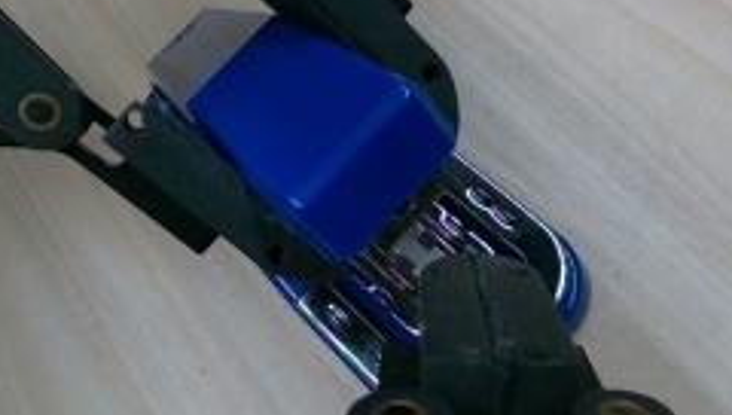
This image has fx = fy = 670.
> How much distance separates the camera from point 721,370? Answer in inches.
5.6 inches, roughly.
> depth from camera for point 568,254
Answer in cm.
15.0 centimeters from the camera.
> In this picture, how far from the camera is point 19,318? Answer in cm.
19.4 centimeters from the camera.
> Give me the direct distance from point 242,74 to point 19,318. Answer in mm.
Close to 126 millimeters.
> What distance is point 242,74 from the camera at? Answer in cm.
About 11.1 centimeters.
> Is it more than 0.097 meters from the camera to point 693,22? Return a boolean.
true
